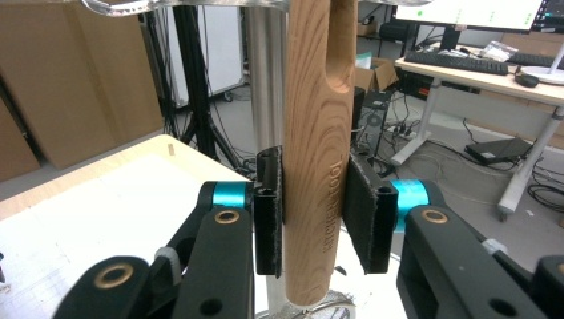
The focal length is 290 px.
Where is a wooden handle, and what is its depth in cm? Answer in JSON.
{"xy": [322, 25], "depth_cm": 7.6}
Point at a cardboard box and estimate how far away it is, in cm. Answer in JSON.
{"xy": [75, 71], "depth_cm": 160.5}
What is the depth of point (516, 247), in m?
1.29
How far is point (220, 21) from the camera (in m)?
2.27
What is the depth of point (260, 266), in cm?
8.6
